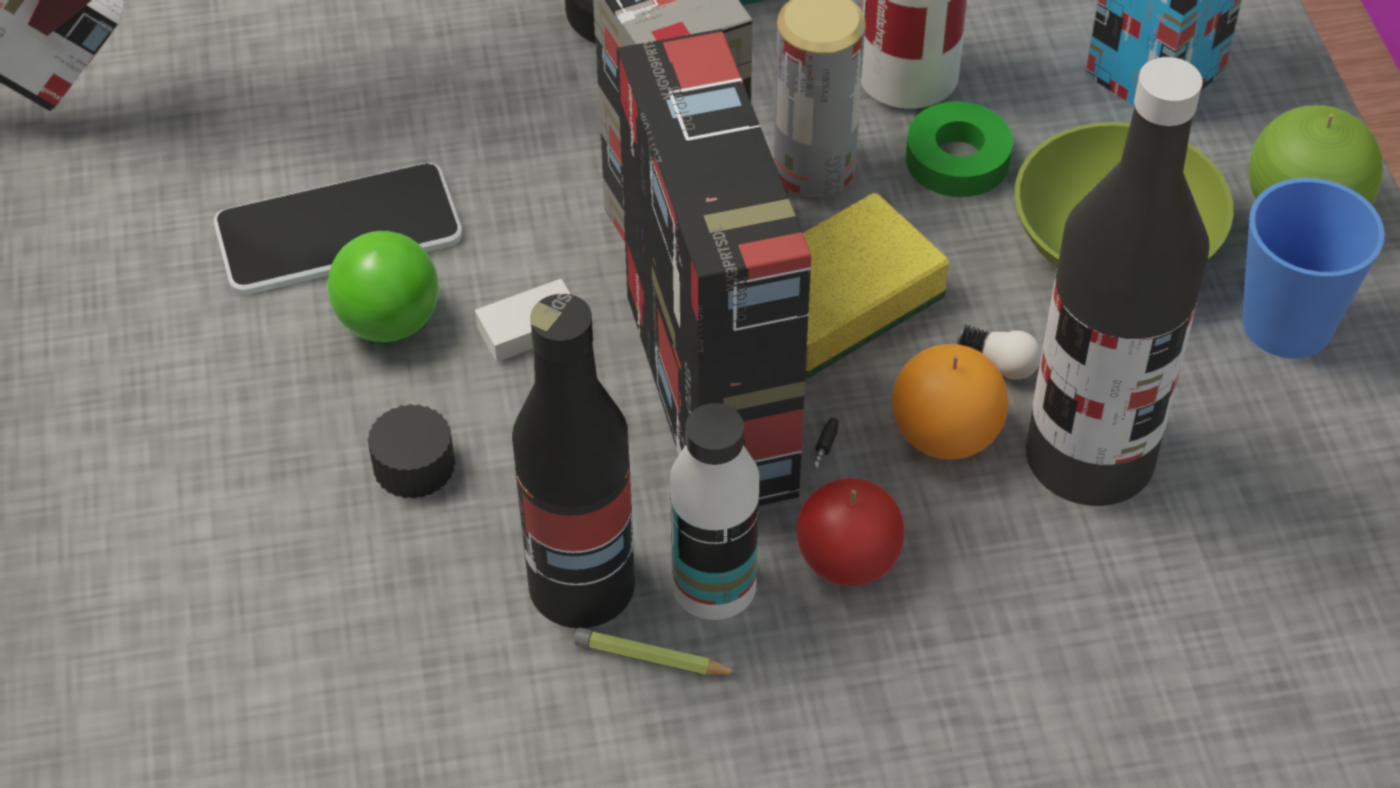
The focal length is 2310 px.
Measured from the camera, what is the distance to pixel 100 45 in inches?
57.62

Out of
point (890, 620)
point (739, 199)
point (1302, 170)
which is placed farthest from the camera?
point (1302, 170)

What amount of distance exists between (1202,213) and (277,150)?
0.596 metres

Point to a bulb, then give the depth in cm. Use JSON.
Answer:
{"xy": [1004, 350], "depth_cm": 137.1}

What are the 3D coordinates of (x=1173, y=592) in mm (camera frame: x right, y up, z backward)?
(265, -111, -1294)

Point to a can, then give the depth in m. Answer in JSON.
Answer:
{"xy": [818, 95], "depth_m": 1.407}

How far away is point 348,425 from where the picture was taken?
1369 mm

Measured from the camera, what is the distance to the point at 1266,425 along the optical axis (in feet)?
4.485

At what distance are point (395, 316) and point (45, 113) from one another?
13.16 inches

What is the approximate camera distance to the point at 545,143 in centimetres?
151.4

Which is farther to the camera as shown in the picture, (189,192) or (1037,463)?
(189,192)

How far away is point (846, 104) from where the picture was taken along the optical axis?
55.95 inches

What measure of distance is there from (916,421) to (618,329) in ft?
0.678

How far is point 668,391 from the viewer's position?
134.1cm

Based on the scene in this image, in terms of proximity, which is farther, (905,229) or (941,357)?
(905,229)

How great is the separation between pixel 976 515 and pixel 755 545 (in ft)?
0.487

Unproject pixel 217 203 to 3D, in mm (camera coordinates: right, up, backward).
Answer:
(-309, 122, -1482)

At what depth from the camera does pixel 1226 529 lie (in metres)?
1.320

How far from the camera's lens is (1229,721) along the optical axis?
1.242 m
